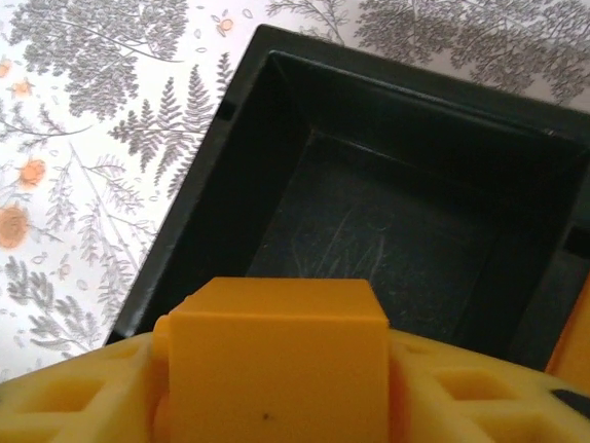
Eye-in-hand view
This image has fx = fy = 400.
Question: Point the gripper at the smooth boxy yellow brick at (271, 346): going by the camera picture, up or down?
Answer: Up.

